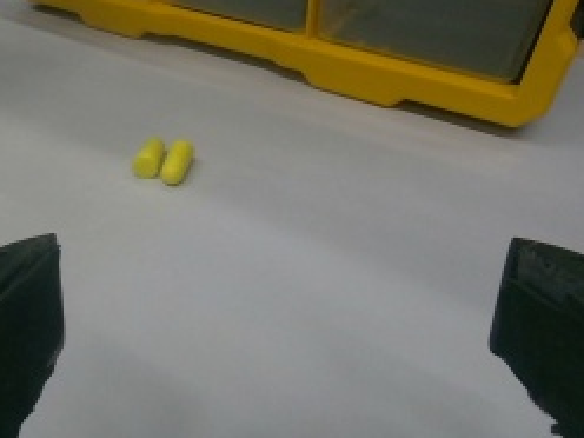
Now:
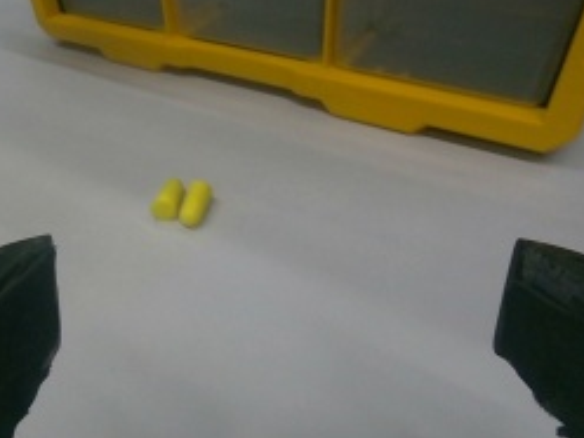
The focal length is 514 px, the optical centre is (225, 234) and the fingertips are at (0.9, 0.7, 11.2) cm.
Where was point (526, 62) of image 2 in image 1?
[501, 41]
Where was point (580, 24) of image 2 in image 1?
[553, 5]
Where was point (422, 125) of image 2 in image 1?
[401, 99]
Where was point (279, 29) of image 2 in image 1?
[262, 0]
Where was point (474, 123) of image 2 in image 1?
[450, 98]
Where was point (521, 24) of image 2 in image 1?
[498, 3]
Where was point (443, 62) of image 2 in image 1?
[423, 37]
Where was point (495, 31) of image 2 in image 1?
[473, 9]
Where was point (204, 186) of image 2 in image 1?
[186, 145]
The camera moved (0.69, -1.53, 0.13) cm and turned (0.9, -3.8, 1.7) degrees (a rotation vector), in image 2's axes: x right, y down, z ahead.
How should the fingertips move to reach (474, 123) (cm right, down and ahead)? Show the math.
Match in image 1: (450, 98)
Lens distortion: small
Corrected for the turn = (450, 98) rotated by (-0.9, 3.8, -1.7) degrees = (487, 95)
Shift in y = 95 - 123 = -28 px
Pixels from centre = 95 - 234 = -139 px
Depth = (focal length * move down - pixels from centre * move ahead) / shift = (514 * (-1.53) - (-139) * 0.13) / (-28) = (-786.42 - (-18.07)) / (-28) = -768.35 / (-28) = 27.4 cm
Right of the camera: about 13.4 cm
Down from the camera: about -6.0 cm
Offset = (right, down, depth) - fingertips = (13.4, -6.0, 27.4) - (0.9, 0.7, 11.2) = (12.5, -6.7, 16.2) cm
Between the fingers? no
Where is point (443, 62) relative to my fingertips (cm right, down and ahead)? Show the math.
Match in image 1: (423, 37)
Lens distortion: small
Corrected for the turn = (423, 37) rotated by (-0.9, 3.8, -1.7) degrees = (456, 34)
Shift in y = 34 - 62 = -28 px
Pixels from centre = 34 - 234 = -200 px
Depth = (focal length * move down - pixels from centre * move ahead) / shift = (514 * (-1.53) - (-200) * 0.13) / (-28) = (-786.42 - (-26)) / (-28) = -760.42 / (-28) = 27.2 cm
Right of the camera: about 11.6 cm
Down from the camera: about -9.2 cm
Offset = (right, down, depth) - fingertips = (11.6, -9.2, 27.2) - (0.9, 0.7, 11.2) = (10.7, -9.9, 16.0) cm
Between the fingers? no
